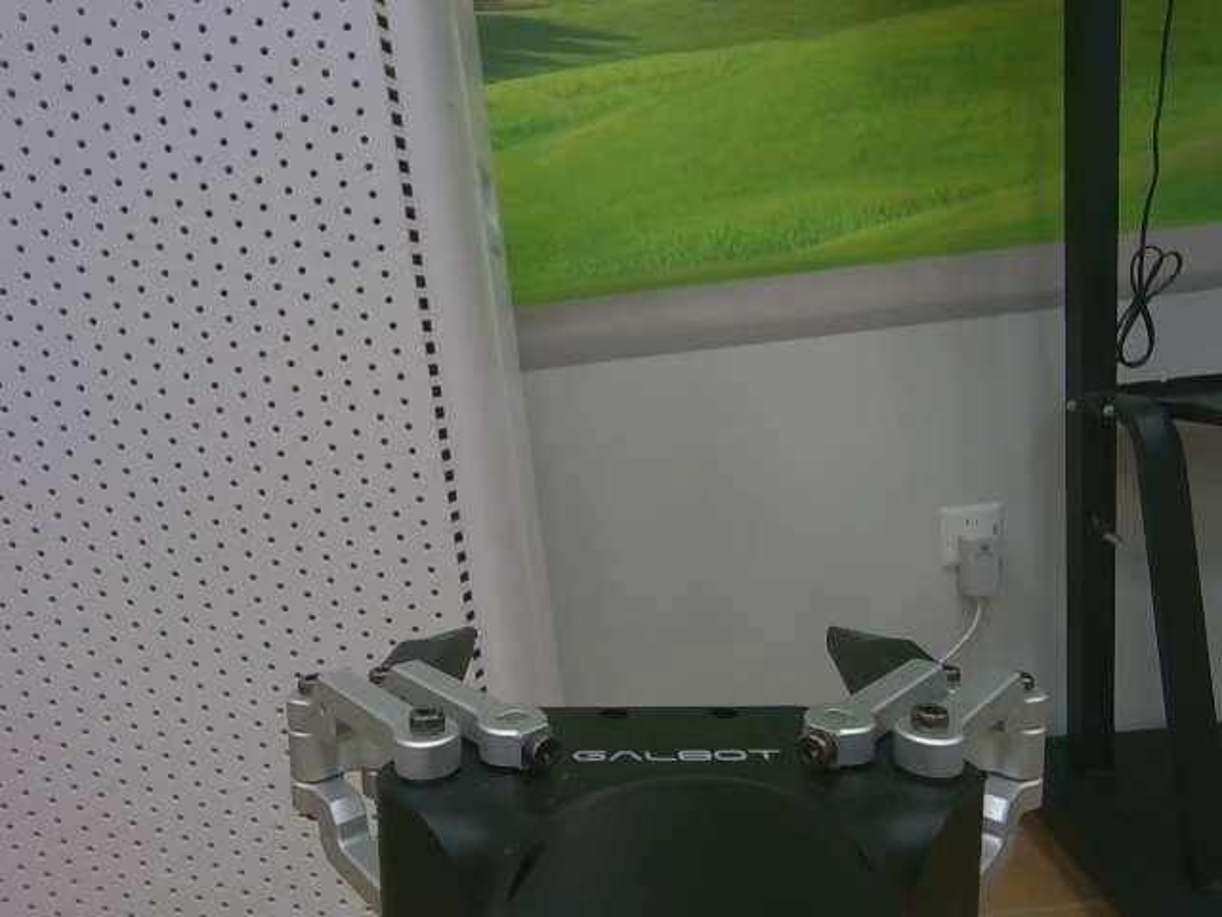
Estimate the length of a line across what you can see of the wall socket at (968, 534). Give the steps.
True size ≈ 8.1 cm
Edges: (942, 536), (1001, 532)
Size in pixels = √((1001 − 942)² + (536 − 532)²) = 59 px
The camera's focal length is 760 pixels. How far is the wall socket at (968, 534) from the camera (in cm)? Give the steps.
Depth = focal length × true size ÷ size in pixels = 760 × 8.1 ÷ 59 = 104.3 cm
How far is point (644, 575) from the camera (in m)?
1.068
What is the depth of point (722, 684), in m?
1.099
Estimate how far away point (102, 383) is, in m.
0.478
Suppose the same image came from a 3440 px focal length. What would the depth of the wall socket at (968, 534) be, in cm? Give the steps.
Depth = focal length × true size ÷ size in pixels = 3440 × 8.1 ÷ 59 = 472.3 cm
